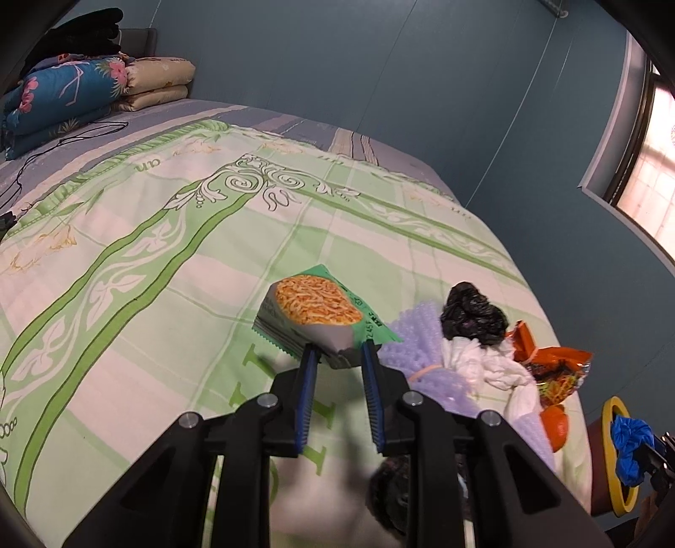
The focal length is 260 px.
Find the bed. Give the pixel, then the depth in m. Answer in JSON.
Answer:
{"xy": [177, 252], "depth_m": 0.233}

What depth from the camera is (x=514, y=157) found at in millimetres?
1093

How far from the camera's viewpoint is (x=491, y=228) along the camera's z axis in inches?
48.25

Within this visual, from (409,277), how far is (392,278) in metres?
0.030

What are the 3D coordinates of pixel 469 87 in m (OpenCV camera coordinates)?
(0.789, -1.187, 1.045)

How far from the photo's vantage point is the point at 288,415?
7.4 cm

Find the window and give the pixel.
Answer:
(653, 168)

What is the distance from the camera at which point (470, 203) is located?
1507 mm

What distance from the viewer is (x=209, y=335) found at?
186 millimetres

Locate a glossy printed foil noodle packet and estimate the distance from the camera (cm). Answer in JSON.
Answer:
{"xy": [317, 314], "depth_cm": 13.3}

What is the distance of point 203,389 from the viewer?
0.152 metres

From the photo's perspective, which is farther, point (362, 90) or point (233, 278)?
point (362, 90)

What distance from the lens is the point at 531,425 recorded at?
0.530 ft

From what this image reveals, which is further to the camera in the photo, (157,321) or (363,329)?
(157,321)

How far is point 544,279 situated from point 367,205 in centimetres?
83.6

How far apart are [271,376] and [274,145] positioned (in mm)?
575

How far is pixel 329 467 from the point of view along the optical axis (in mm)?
139

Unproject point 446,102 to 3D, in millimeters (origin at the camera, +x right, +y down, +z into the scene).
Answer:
(650, -1092, 1147)

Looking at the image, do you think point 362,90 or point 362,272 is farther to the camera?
point 362,90

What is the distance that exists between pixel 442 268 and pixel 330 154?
1.460 ft
